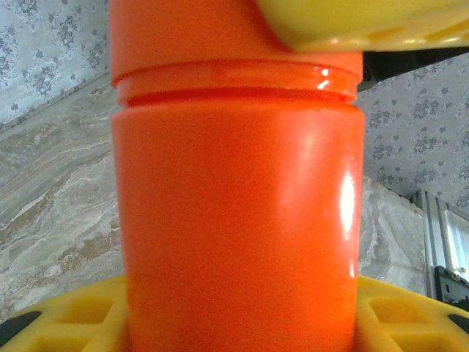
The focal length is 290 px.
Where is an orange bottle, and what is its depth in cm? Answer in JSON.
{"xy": [234, 220], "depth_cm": 4.8}
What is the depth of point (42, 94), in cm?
46.4
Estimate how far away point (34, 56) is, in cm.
41.7
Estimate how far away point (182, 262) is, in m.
0.050
